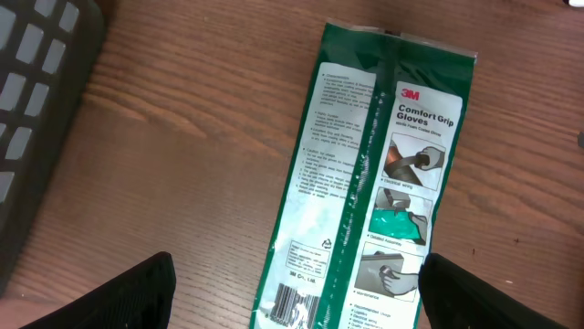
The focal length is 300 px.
Operator: To line the hand up with the package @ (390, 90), how far left or right, and how far up or down? Reply in plain English.
Robot: Needs 8.3 centimeters to the right and 1.8 centimeters up to point at the package.
Operator: Robot self-check: advance 14 centimeters in gripper direction; still short of the package?
Robot: Yes.
